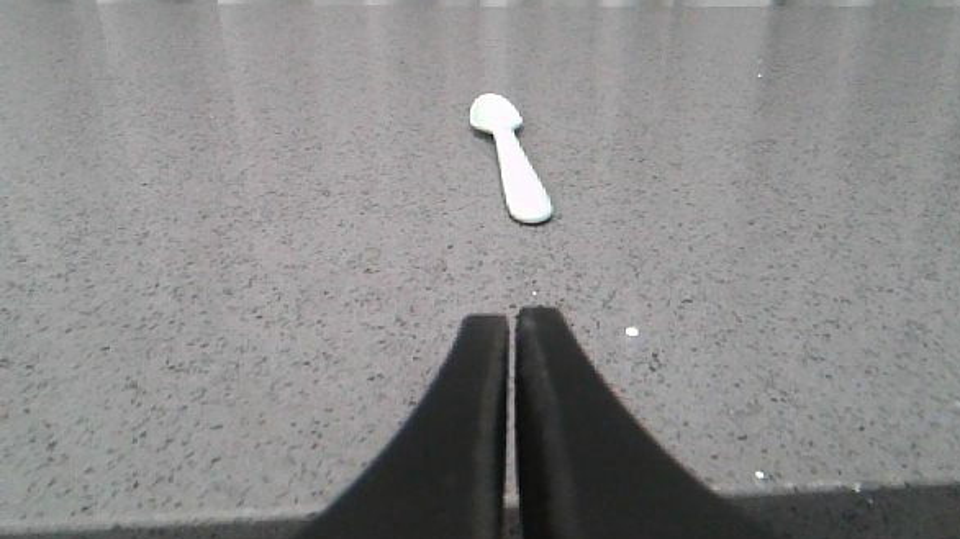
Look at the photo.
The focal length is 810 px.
The spoon near (513,158) lies at roughly 45.5 cm from the camera.
Measured sideways from the fingers, the position of the spoon near (513,158) is 0.9 cm to the right.
